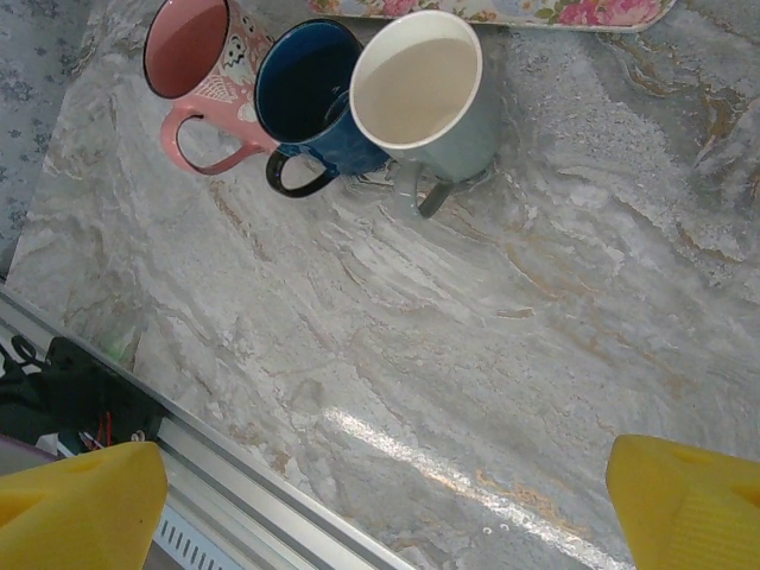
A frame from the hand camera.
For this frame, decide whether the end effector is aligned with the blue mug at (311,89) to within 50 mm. No.
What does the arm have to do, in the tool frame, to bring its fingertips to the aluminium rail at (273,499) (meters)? Left: 0.09 m, then down: 0.26 m, then forward: 0.21 m.
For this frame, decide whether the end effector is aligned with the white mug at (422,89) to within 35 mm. No.
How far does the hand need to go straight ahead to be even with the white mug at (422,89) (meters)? About 0.25 m.
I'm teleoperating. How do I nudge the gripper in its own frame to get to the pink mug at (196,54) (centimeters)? Left: 15 cm, then up: 8 cm, then forward: 35 cm.
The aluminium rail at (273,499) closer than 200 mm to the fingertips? No.
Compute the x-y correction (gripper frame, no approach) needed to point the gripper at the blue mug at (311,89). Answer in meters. Left: 0.06 m, then up: 0.06 m.
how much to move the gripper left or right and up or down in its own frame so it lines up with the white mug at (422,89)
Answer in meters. Right: 0.03 m, then up: 0.06 m.
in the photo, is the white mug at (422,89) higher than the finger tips Yes.
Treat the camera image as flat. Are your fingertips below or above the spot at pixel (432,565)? Above.
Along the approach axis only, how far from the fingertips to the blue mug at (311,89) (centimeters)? About 33 cm.
